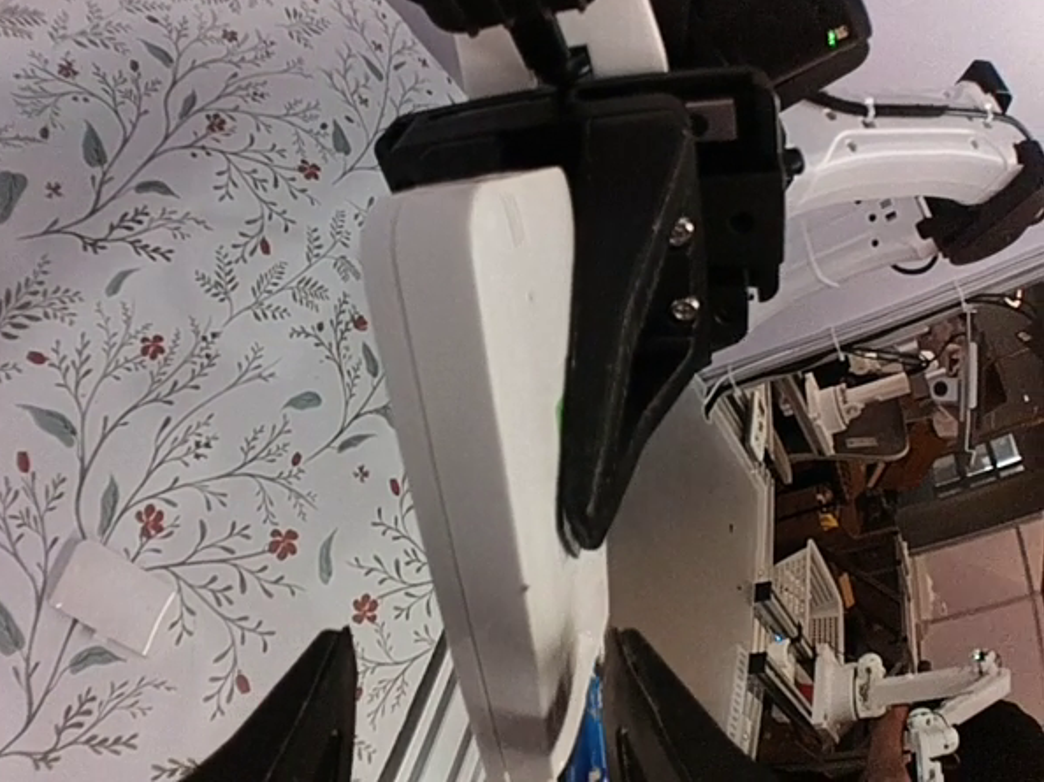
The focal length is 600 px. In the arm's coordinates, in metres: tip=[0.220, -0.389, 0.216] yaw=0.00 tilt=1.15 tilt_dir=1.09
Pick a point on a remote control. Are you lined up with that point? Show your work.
Remote control: at (457, 448)
Going straight down, the gripper lands at: (480, 661)
Gap right in the picture ≈ -0.030 m
Gap up in the picture ≈ 0.025 m
Picture right, in the arm's axes = (cos(yaw), sin(yaw)) = (cos(0.00), sin(0.00)) = (1.000, 0.000)
Picture up, in the arm's axes = (-sin(yaw), cos(yaw)) = (0.000, 1.000)
Move = gap right × picture right + gap up × picture up = -0.030 × (1.000, 0.000) + 0.025 × (0.000, 1.000) = (-0.030, 0.025) m
New position = tip + move = (0.220, -0.389) + (-0.030, 0.025) = (0.190, -0.364) m
Distance to move = √((-0.030)² + 0.025²) = 0.039 m
Lined up (within 0.02 m)? 0.039 ≥ 0.02, so no
